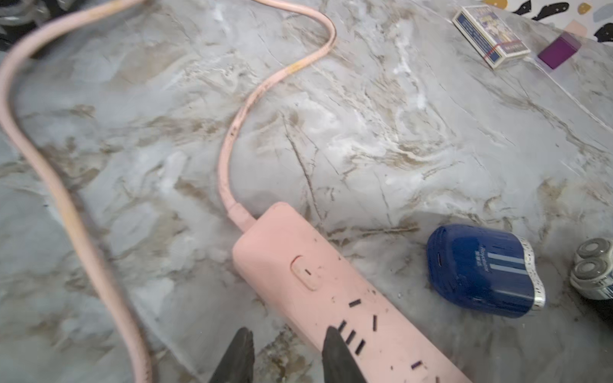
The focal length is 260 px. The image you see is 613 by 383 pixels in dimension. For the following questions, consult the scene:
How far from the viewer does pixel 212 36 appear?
0.735 feet

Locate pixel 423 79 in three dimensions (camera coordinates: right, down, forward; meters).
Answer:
(0.127, -0.115, 0.293)

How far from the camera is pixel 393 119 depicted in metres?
0.251

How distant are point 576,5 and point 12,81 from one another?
0.778m

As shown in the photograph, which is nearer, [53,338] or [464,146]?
[53,338]

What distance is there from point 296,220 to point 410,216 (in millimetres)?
109

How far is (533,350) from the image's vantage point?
19.4cm

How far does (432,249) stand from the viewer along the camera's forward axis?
18.9 centimetres

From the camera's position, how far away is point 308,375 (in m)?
0.140

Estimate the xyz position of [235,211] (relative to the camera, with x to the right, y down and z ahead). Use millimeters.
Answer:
(-45, 12, 159)

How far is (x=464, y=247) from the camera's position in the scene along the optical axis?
0.175m

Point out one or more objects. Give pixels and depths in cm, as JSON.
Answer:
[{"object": "blue electric shaver", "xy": [482, 270], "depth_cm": 16.9}]

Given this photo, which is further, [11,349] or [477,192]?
[477,192]

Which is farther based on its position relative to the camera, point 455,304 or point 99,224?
point 455,304

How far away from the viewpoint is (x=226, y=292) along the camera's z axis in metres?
0.144

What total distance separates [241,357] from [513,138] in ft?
1.135

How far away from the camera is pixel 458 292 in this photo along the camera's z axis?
0.558 ft

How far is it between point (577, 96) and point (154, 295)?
1.822 ft
